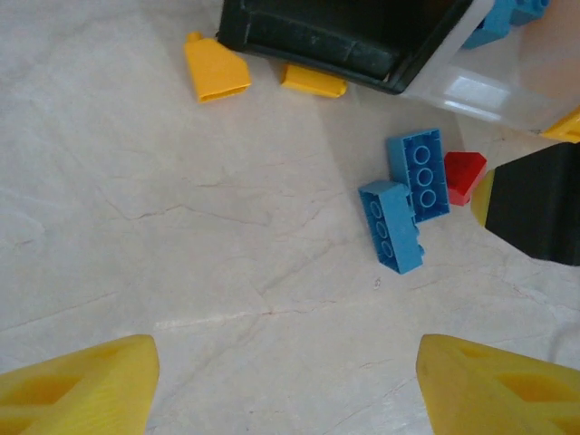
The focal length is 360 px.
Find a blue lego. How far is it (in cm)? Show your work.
Location: (404, 193)
Opposite edges: (380, 180), (408, 271)
Size in the image = sqrt((408 - 380)**2 + (271 - 180)**2) = 95 px
Actual size ~ 6.8 cm
Distance from the camera = focal length * actual size / size in the image = 360 * 6.8 / 95 = 25.8 cm
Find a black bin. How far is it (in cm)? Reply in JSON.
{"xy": [344, 36], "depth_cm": 20.1}
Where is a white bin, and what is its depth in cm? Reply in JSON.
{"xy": [489, 81], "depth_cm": 22.9}
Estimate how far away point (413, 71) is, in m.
0.214
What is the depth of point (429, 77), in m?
0.220
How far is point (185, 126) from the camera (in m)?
0.228
